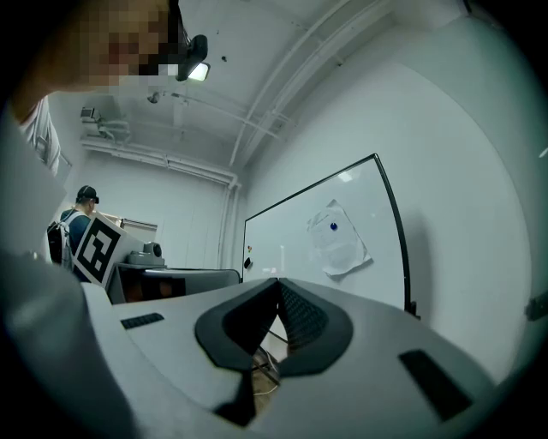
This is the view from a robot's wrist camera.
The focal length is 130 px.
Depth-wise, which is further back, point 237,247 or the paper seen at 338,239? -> Point 237,247 is further.
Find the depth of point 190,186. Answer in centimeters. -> About 214.5 cm from the camera.
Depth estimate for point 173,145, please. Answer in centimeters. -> Approximately 195.8 cm.
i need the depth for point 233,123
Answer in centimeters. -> That's 203.2 cm.
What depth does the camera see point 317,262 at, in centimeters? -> 56.1 cm.
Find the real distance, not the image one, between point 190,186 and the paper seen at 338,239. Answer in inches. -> Looks like 101.2 in.
